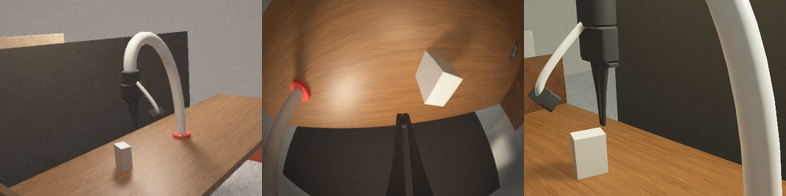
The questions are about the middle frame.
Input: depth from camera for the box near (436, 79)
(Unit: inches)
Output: 5.7 inches
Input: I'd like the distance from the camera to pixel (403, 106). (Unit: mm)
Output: 327 millimeters
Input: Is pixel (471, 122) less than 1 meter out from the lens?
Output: Yes
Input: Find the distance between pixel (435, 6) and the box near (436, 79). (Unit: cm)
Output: 15.0 centimeters
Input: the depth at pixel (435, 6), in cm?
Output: 12.5 centimeters
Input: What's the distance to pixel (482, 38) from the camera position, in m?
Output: 0.154 meters
